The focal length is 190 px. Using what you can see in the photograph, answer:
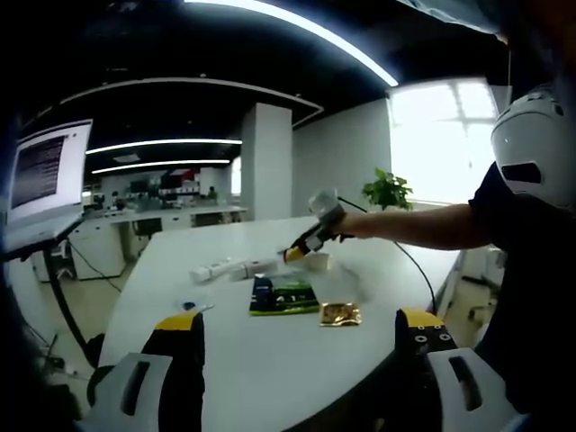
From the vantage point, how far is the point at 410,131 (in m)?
2.064

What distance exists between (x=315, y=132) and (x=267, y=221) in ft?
9.736

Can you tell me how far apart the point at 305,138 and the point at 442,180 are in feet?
9.382

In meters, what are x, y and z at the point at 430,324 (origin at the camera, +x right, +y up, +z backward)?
(0.070, -0.051, -0.072)

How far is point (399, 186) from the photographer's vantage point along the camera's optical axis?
107.3 cm

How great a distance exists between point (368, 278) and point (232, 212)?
263.6cm

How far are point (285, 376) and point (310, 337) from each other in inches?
2.95

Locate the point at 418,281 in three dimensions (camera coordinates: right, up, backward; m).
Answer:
(0.279, -0.124, -0.363)

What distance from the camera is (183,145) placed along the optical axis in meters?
4.249

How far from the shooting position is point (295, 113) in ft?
11.143

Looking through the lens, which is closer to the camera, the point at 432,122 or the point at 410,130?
the point at 432,122

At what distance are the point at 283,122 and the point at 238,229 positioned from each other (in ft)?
8.721

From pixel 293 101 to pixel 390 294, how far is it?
3.452 meters

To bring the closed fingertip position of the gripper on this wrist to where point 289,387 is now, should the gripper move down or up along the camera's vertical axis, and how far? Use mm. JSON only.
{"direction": "down", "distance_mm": 115}

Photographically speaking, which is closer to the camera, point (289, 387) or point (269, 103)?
point (289, 387)

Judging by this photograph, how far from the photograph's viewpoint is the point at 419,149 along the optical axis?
2.027 meters

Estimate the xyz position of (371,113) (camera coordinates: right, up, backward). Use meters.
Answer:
(1.170, 1.780, -2.453)

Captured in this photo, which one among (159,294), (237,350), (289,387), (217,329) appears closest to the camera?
(289,387)

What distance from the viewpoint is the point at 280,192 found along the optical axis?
3147 millimetres

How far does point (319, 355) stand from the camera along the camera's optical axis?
0.194m

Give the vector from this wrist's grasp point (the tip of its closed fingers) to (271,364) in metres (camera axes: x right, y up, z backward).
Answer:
(-0.027, -0.109, -0.056)

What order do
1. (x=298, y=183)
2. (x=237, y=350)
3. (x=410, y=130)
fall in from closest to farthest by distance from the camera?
(x=237, y=350) → (x=410, y=130) → (x=298, y=183)

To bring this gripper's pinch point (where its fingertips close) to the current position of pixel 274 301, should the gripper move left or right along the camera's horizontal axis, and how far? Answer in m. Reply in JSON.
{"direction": "left", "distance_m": 0.035}

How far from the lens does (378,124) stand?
2411mm

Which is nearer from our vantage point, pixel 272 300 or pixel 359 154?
pixel 272 300

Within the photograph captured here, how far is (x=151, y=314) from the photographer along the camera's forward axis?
234mm

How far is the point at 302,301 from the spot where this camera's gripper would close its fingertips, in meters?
0.211
